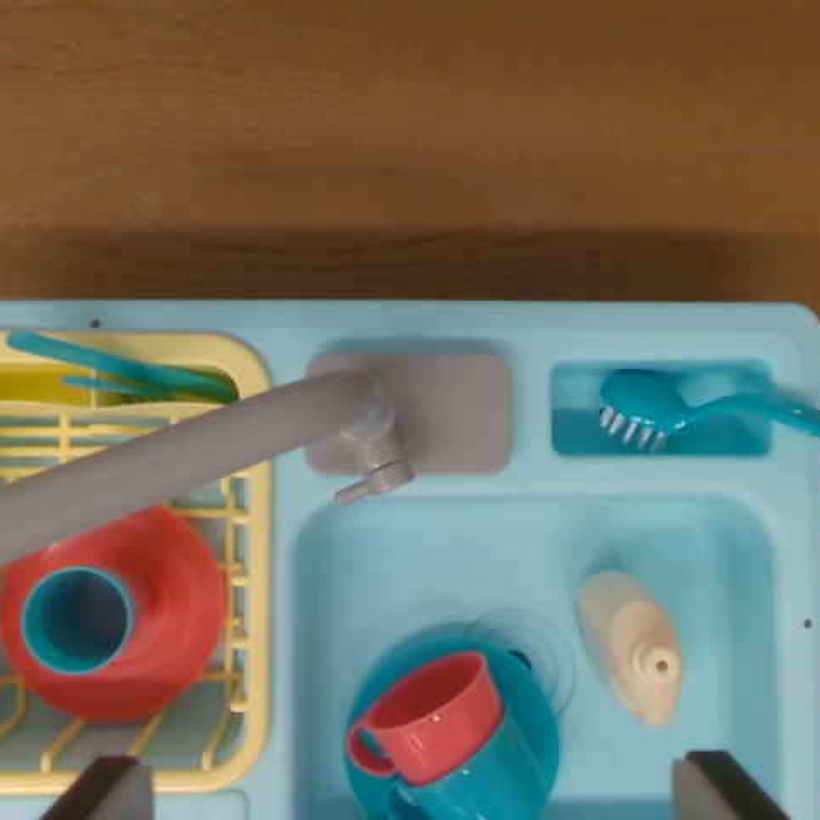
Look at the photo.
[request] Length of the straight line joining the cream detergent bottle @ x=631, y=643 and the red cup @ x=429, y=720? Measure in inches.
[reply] Looks like 3.5 inches.
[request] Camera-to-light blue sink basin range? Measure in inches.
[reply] The camera is 19.4 inches from the light blue sink basin.
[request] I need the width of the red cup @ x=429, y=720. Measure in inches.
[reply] 2.2 inches, roughly.
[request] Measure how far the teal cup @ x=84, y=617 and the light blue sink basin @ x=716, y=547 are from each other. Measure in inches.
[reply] About 11.3 inches apart.
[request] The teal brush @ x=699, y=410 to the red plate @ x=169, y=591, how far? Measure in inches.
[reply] I'd say 9.6 inches.
